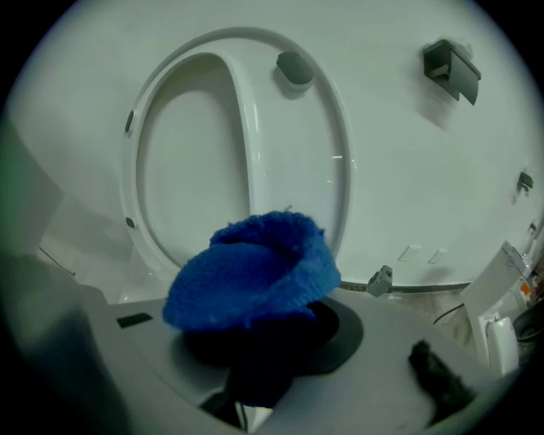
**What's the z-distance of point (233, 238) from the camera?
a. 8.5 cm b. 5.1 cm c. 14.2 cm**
a.

